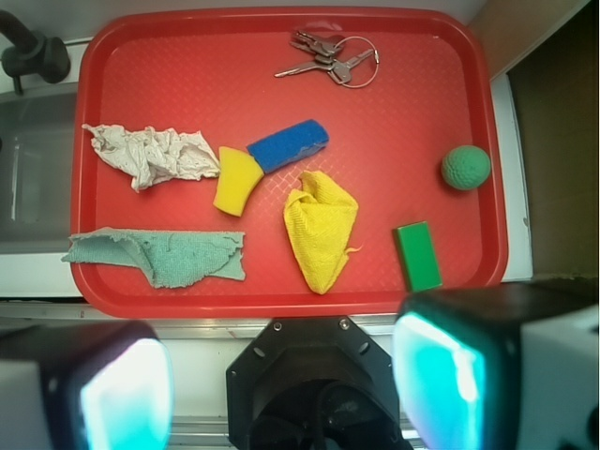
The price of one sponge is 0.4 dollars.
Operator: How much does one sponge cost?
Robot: 0.4 dollars
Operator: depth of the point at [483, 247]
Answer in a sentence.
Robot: That's 296 mm.
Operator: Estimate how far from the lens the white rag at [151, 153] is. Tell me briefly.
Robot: Around 286 mm.
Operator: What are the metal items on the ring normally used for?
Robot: Opening locks
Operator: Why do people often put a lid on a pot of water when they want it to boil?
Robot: A lid keeps the heat in, so the water boils faster.
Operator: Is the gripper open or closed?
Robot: Open
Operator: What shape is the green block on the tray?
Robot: The green block is a rectangular box shape.
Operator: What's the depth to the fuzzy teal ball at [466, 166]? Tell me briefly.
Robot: Close to 271 mm.
